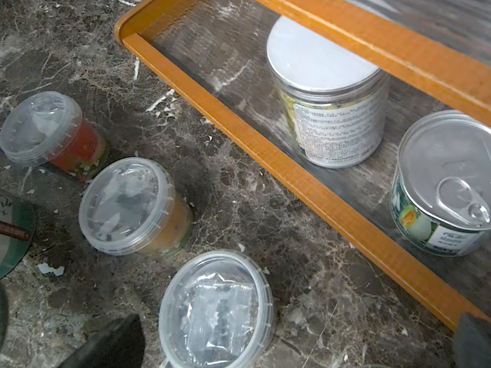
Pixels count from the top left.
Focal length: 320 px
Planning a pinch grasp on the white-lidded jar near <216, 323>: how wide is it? 2.7 in
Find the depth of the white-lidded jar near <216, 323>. 7.7 in
